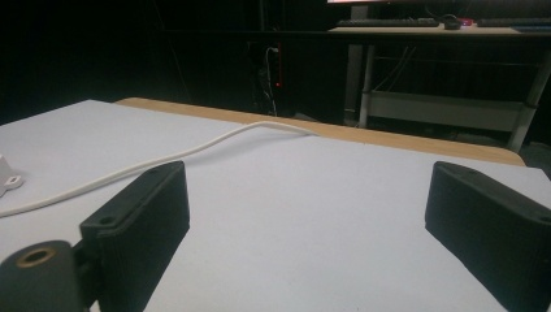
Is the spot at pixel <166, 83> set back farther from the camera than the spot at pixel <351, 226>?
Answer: Yes
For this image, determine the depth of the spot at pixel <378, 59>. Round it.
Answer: About 196 cm
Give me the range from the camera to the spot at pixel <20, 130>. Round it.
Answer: About 48 cm
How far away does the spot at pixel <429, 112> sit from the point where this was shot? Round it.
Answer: About 164 cm
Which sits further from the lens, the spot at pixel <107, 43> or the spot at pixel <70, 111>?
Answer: The spot at pixel <107, 43>
